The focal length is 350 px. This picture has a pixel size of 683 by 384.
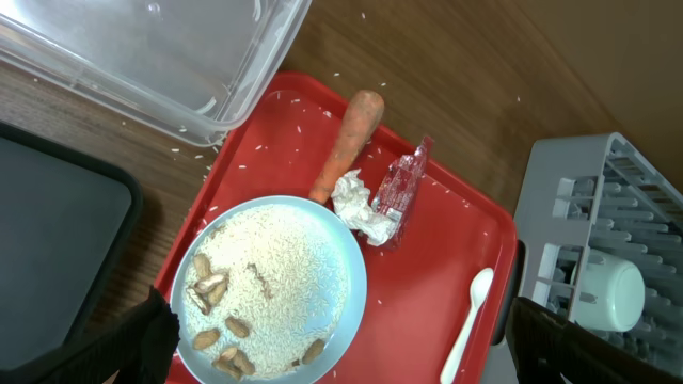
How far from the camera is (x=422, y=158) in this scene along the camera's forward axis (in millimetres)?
379

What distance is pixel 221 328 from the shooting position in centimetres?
30.3

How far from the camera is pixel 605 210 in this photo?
57.3cm

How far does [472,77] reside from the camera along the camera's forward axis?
47.3 centimetres

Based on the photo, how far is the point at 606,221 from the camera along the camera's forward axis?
457 millimetres

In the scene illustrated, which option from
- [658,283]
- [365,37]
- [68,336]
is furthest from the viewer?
[658,283]

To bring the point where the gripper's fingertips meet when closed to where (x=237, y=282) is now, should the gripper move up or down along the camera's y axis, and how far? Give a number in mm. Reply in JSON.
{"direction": "down", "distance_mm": 46}

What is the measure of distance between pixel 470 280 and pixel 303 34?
36.2cm

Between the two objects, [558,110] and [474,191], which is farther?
[558,110]

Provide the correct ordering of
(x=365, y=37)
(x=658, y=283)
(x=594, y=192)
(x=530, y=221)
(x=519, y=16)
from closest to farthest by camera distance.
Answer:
(x=365, y=37), (x=594, y=192), (x=530, y=221), (x=519, y=16), (x=658, y=283)

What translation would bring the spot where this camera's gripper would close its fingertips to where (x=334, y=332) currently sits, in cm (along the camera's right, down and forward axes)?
(-0.7, 10.9, 25.9)

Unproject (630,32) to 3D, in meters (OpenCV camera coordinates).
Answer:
(0.412, -0.230, 0.491)

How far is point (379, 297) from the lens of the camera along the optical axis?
1.275ft

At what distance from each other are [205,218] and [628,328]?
1.847 feet

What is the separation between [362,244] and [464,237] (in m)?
0.16

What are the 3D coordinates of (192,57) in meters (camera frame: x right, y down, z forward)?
(-0.132, -0.120, 0.304)

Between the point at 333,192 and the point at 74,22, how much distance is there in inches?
9.74

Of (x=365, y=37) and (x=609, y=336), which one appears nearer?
(x=365, y=37)

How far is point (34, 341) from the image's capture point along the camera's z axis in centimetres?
24.8

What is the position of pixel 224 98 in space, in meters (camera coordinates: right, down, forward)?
(-0.107, -0.086, 0.315)

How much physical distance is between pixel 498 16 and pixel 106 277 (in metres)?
0.58

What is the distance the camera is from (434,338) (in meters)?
0.42

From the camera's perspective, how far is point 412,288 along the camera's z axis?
41.0 cm

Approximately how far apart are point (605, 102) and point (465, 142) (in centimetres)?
36.8

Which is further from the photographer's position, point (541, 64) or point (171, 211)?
point (541, 64)

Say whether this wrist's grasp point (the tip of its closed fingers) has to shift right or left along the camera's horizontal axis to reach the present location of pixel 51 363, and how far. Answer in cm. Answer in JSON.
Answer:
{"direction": "left", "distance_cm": 5.0}

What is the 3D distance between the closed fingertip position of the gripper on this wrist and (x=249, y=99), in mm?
176
